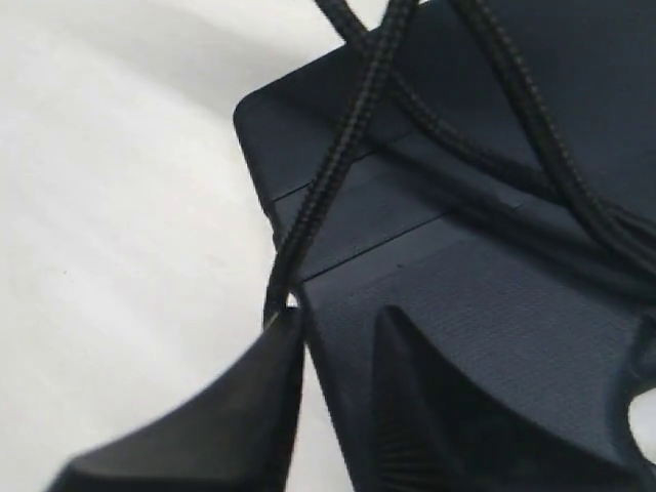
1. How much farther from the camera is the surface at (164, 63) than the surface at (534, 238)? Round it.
7in
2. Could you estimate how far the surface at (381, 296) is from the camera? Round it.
7in
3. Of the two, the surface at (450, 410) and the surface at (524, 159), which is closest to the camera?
The surface at (450, 410)
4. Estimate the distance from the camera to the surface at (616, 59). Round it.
7in
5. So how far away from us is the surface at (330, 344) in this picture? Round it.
7in
